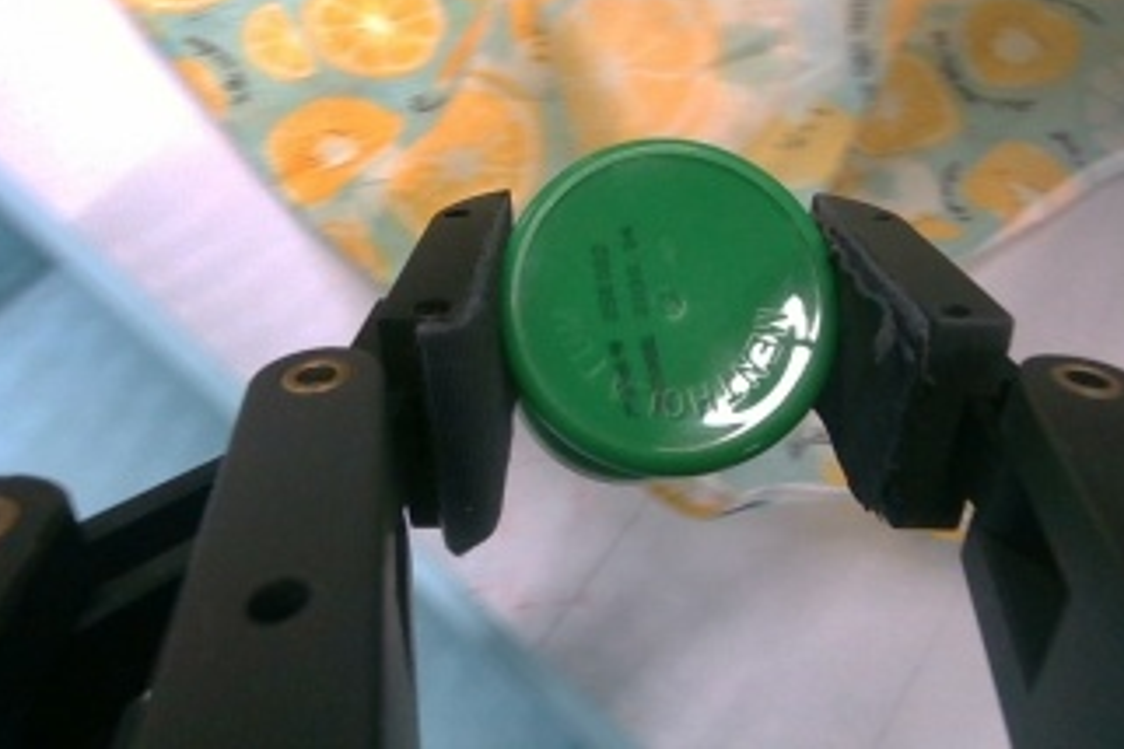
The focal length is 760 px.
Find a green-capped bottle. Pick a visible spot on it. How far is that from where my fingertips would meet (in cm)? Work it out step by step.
Where the fingertips would meet: at (643, 296), depth: about 10.8 cm
Green-capped bottle: at (667, 309), depth: about 7.9 cm
Forward = object depth - fingertip depth = 7.9 - 10.8 = -2.9 cm
Right of the fingertips: about 0.1 cm
Down from the fingertips: about 0.3 cm
Straight-line distance = sqrt(forward^2 + right^2 + down^2) = sqrt((-2.9)^2 + 0.1^2 + 0.3^2) = 2.9 cm
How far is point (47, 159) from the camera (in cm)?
25.2
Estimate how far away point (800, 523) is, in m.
0.233
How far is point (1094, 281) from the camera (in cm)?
27.0
